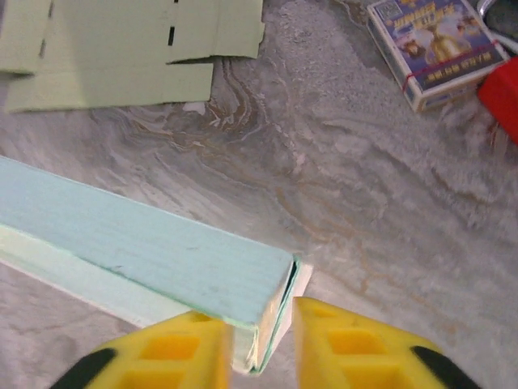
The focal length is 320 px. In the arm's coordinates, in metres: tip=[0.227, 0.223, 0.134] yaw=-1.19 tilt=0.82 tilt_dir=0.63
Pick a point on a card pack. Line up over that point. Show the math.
Card pack: at (437, 44)
Spot straight below the gripper: (263, 314)
Offset right in the image ≈ 0.101 m
Offset up in the image ≈ 0.167 m
Image right, in the arm's axes = (cos(yaw), sin(yaw)) = (cos(-1.19), sin(-1.19)) = (0.372, -0.928)
Image up, in the arm's axes = (-sin(yaw), cos(yaw)) = (0.928, 0.372)
Move = offset right × image right + offset up × image up = 0.101 × (0.372, -0.928) + 0.167 × (0.928, 0.372) = (0.193, -0.032) m
Target = tip + move = (0.227, 0.223) + (0.193, -0.032) = (0.420, 0.191) m
Distance to move = √(0.193² + (-0.032)²) = 0.196 m
Lined up before moving (within 0.02 m)? 0.196 ≥ 0.02, so no
